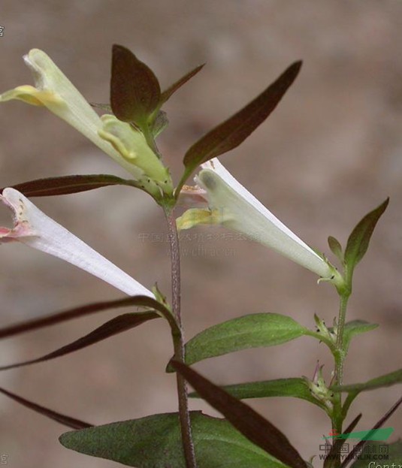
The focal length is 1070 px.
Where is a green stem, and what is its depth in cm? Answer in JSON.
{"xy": [340, 337], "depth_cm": 13.2}
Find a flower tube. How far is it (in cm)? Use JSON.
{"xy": [248, 218], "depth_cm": 13.3}
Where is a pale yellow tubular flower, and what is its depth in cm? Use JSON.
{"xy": [136, 152], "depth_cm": 12.1}
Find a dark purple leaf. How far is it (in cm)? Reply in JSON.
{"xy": [240, 123], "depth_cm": 11.8}
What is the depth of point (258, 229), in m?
0.134
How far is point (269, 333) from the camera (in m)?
0.130
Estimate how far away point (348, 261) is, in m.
0.136
